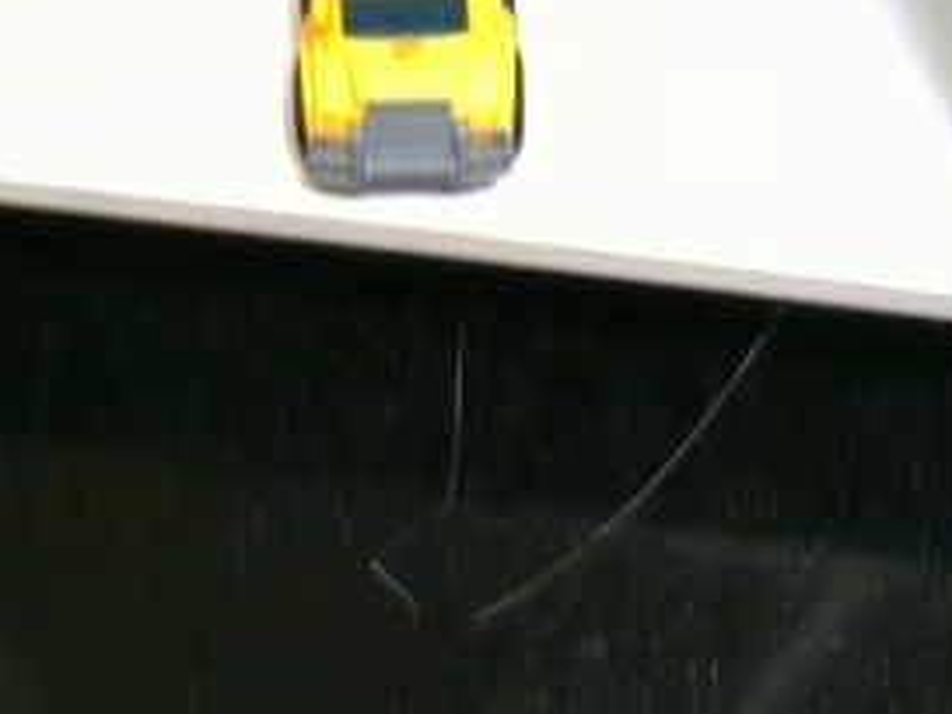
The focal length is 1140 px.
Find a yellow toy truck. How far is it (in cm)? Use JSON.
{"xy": [407, 71], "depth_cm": 28.7}
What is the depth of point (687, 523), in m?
0.373
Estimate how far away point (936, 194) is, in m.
0.323
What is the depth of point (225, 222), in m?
0.331
